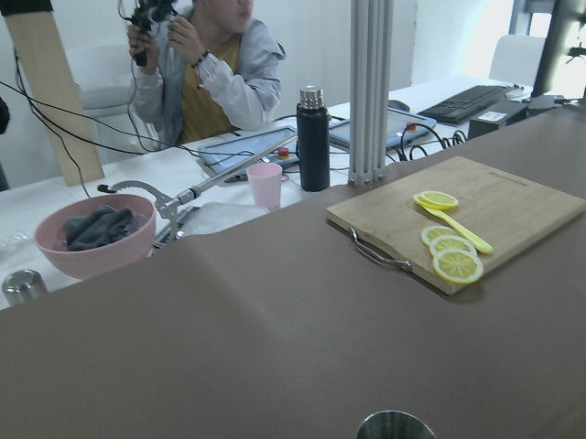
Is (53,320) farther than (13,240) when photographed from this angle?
No

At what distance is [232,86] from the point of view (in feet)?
3.903

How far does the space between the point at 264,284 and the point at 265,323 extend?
0.222 ft

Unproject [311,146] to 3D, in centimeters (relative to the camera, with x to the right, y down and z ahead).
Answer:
(4.0, -16.3, 92.3)

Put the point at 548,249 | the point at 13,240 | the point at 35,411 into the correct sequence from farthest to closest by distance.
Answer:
1. the point at 13,240
2. the point at 548,249
3. the point at 35,411

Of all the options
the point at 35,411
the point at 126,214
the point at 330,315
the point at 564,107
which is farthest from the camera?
the point at 564,107

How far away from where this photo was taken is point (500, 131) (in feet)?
3.194

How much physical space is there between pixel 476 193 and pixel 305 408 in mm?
468

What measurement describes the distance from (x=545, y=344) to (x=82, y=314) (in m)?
0.519

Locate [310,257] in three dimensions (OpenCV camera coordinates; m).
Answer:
(0.024, 0.049, 0.591)

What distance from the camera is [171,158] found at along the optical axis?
3.949 feet

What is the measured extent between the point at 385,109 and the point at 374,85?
50 mm

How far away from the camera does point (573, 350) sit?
1.404ft

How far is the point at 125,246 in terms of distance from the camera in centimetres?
66.8

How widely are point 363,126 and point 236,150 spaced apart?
1.721 ft

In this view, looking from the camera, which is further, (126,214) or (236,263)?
(126,214)

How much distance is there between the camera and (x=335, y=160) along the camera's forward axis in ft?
3.663

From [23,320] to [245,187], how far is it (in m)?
0.591

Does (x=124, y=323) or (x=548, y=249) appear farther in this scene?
(x=548, y=249)

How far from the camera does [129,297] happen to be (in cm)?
53.5

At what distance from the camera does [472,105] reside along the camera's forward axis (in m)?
1.387

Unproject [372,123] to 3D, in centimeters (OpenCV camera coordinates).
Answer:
(13.1, -16.3, 70.9)

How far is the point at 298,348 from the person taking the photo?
45.0cm
